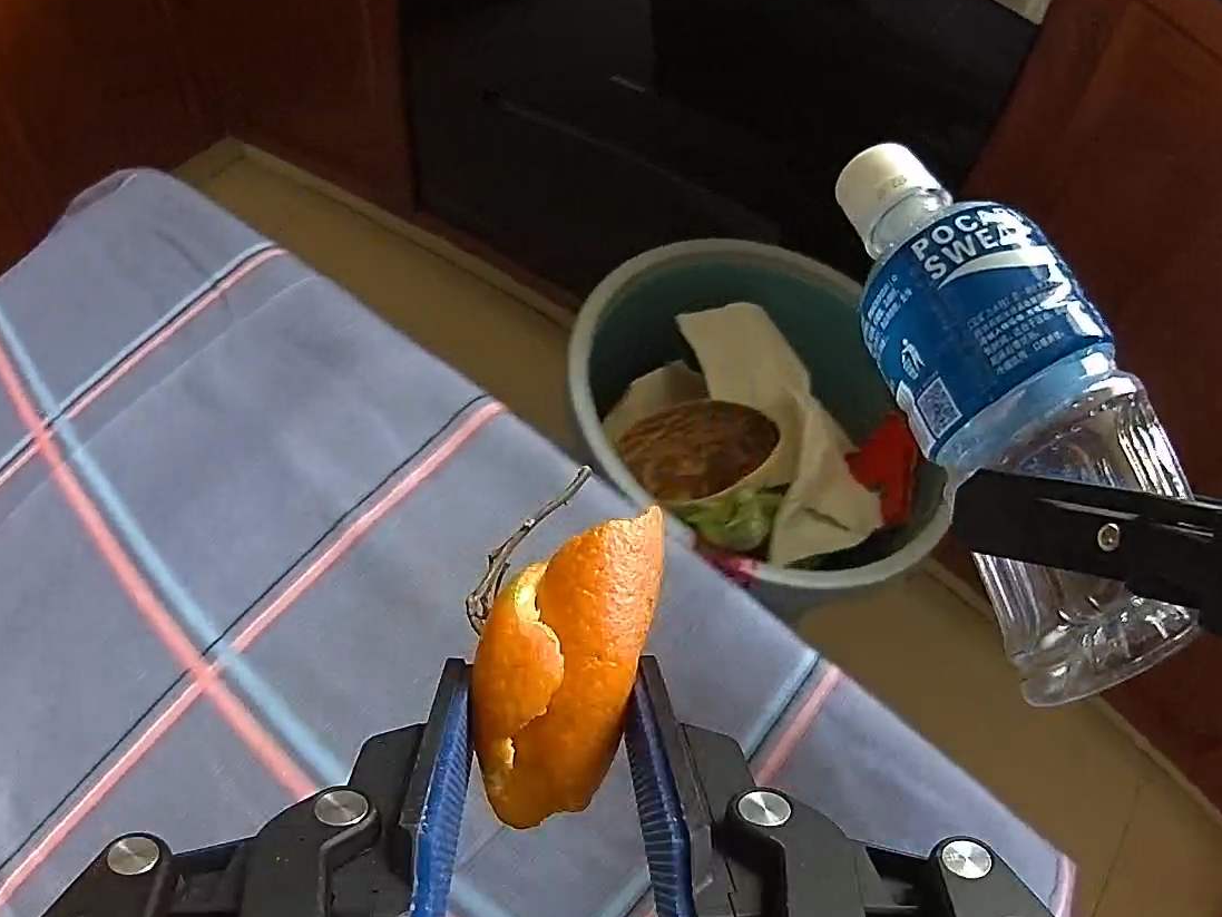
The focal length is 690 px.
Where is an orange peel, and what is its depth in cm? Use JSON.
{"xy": [572, 669], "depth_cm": 10.9}
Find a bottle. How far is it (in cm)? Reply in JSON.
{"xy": [1000, 412], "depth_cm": 13.5}
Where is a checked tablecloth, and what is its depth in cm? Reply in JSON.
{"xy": [120, 501], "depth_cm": 23.9}
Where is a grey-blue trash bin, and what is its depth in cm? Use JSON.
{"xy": [622, 312], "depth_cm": 38.8}
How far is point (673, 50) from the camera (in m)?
0.47
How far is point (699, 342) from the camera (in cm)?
40.3
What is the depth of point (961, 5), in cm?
29.1
